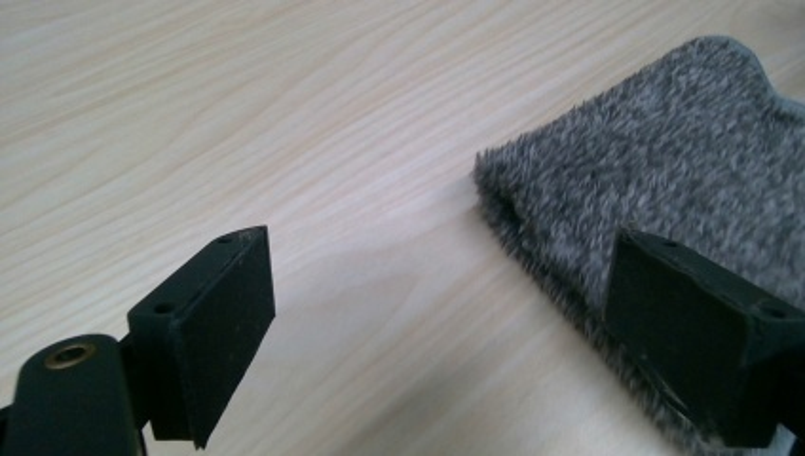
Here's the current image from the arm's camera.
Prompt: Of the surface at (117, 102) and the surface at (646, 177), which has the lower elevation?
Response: the surface at (117, 102)

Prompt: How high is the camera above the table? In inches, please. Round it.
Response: 6 inches

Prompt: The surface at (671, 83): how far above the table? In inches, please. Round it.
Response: 1 inch

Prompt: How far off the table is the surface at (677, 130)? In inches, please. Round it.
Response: 1 inch

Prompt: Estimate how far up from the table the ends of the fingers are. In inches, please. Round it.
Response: 2 inches

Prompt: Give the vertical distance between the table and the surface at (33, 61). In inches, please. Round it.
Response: 0 inches

